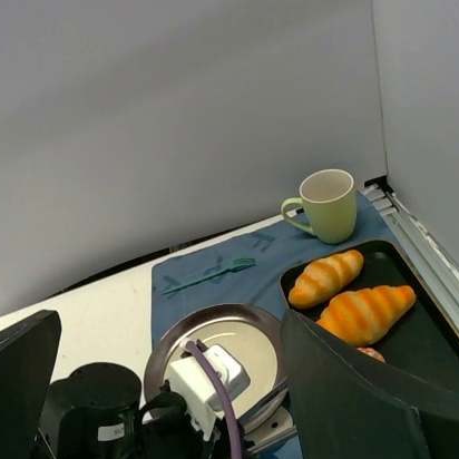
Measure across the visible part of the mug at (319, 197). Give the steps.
True size ≈ 10.9 cm
Edge pixels: (319, 172), (319, 238)
Size in the image = 238 − 172 = 66 px
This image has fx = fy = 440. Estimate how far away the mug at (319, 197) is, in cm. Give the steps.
Distance from the camera = focal length × true size ÷ size in the image = 440 × 10.9 ÷ 66 = 72.7 cm
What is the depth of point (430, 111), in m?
0.557
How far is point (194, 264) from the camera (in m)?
0.820
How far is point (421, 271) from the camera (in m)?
0.655
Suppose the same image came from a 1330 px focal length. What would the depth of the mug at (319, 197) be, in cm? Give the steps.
Distance from the camera = focal length × true size ÷ size in the image = 1330 × 10.9 ÷ 66 = 219.7 cm
